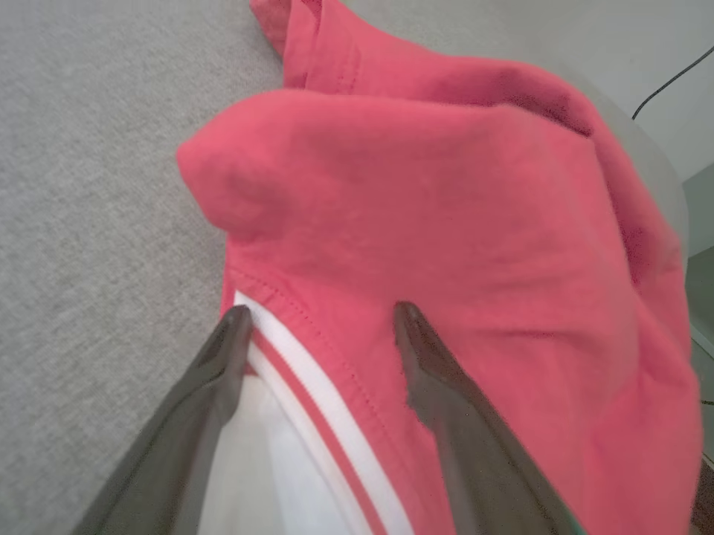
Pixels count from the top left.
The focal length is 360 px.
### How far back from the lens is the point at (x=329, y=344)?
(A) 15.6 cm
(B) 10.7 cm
(B) 10.7 cm

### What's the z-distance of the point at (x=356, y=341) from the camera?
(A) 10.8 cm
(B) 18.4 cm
(A) 10.8 cm

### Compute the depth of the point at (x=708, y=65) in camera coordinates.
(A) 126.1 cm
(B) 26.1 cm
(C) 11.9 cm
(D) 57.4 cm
(D) 57.4 cm

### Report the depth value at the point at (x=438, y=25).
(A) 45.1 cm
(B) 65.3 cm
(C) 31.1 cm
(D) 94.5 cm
(C) 31.1 cm

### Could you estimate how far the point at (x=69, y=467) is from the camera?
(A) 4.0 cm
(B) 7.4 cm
(B) 7.4 cm

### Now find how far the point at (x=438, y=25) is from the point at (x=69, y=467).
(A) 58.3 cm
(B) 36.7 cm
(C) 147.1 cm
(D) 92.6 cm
(B) 36.7 cm

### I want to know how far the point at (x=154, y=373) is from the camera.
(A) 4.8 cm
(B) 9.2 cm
(B) 9.2 cm

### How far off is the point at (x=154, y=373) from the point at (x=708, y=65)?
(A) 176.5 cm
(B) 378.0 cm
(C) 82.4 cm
(C) 82.4 cm

